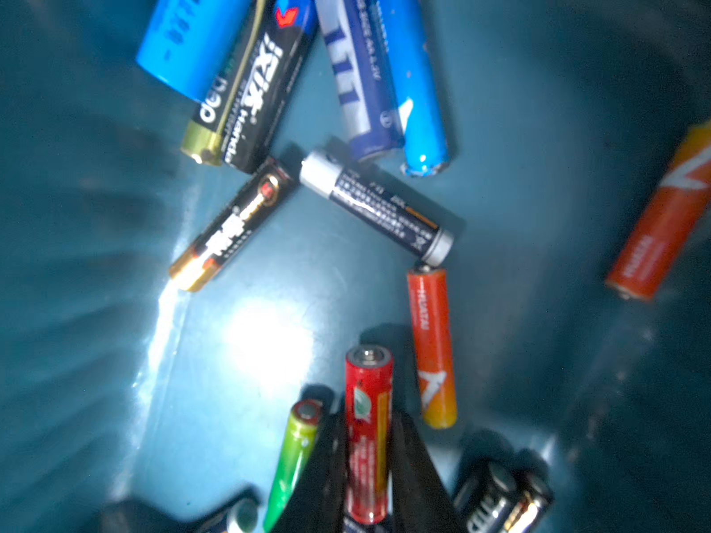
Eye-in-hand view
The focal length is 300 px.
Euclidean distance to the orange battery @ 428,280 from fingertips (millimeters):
51
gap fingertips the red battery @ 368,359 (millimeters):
32
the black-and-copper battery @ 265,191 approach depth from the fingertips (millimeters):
15
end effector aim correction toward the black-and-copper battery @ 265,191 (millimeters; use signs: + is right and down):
(-28, -68)
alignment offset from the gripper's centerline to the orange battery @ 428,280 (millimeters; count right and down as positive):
(15, -48)
